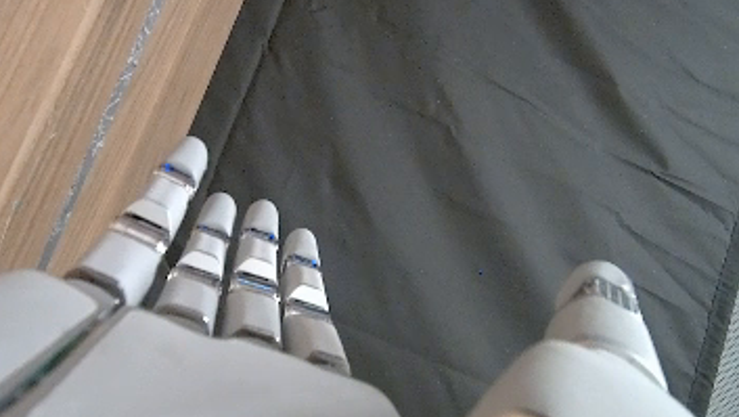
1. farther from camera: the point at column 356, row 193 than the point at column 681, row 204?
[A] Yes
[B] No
B
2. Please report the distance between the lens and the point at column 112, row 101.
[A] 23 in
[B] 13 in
B
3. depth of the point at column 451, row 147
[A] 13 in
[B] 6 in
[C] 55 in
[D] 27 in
D
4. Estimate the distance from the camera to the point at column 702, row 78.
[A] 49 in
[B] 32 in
B
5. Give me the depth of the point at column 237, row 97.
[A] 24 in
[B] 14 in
A
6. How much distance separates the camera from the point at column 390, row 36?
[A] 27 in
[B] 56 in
A
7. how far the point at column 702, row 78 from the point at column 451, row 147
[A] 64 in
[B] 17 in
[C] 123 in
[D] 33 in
B
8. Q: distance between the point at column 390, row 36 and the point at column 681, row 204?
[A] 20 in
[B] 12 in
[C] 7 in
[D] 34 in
A
